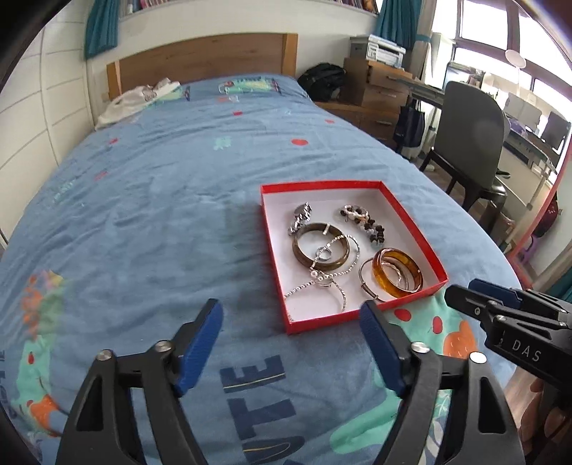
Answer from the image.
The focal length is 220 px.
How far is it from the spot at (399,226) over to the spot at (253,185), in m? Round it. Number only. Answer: 0.25
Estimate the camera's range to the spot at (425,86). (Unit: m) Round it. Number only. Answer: 0.92
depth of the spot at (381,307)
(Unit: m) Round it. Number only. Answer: 0.21
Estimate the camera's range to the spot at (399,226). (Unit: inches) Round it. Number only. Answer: 12
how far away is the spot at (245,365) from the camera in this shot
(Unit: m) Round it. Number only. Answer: 0.18
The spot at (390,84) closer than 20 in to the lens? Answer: No.
